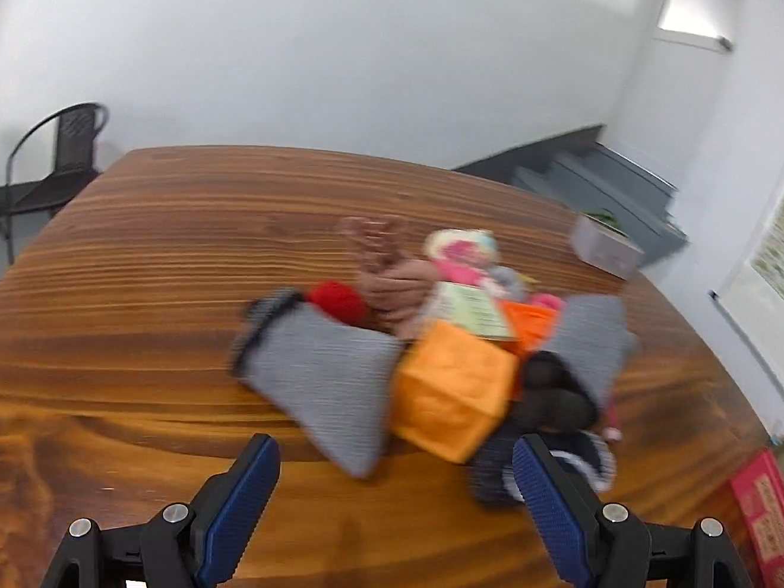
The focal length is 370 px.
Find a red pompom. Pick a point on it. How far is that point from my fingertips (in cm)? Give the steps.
Where the fingertips would meet: at (395, 435), depth ≈ 13.1 cm
Red pompom: at (335, 299), depth ≈ 24.5 cm
Forward = object depth − fingertip depth = 24.5 − 13.1 = 11.4 cm
Right of the fingertips ≈ -4.1 cm
Down from the fingertips ≈ -6.2 cm
Total distance = √(forward² + right² + down²) = √(11.4² + (-4.1)² + (-6.2)²) = 13.6 cm
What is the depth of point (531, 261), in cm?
46.0
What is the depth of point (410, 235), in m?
0.419
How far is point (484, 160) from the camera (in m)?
1.790
